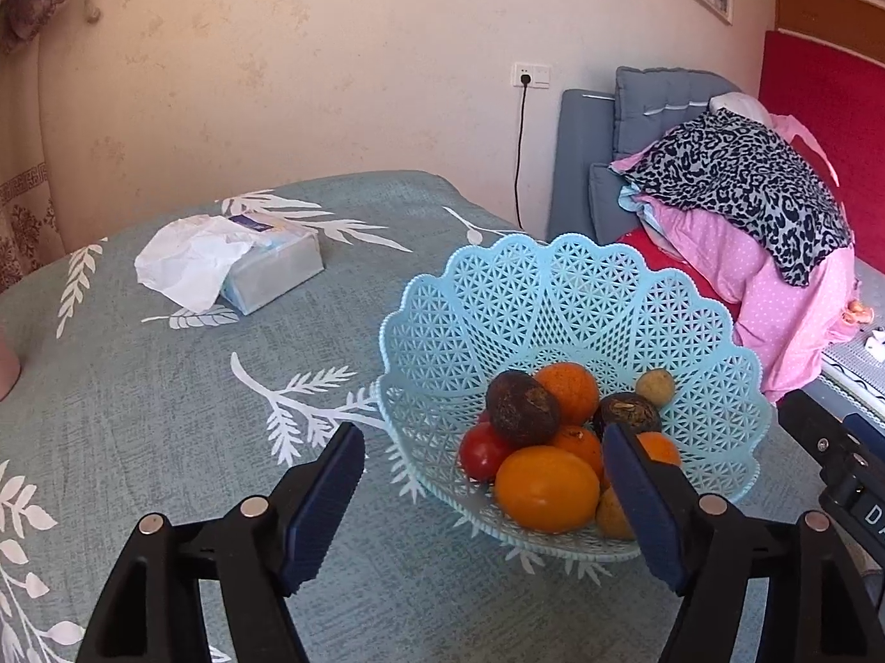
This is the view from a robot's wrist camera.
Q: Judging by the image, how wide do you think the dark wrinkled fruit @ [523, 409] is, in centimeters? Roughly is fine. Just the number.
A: 4
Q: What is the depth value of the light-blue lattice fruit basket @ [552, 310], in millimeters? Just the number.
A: 280
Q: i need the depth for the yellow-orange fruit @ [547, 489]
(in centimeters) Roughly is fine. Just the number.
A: 14
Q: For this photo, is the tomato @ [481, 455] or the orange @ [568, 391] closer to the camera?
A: tomato
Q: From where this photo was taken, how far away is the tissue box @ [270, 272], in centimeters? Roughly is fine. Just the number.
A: 29
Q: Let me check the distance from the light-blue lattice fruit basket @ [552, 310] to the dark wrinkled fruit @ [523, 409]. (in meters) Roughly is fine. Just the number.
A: 0.13
